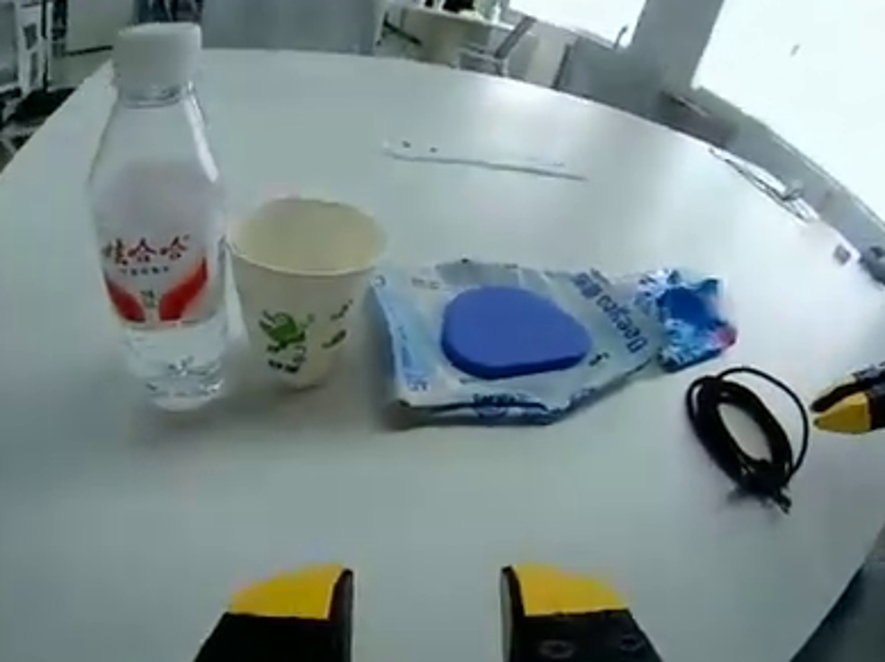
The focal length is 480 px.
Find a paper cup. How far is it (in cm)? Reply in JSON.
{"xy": [305, 251], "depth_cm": 23.7}
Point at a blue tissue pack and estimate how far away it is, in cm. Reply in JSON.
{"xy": [658, 317], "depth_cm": 33.8}
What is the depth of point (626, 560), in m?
0.22
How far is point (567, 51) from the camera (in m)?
1.95
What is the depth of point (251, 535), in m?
0.19
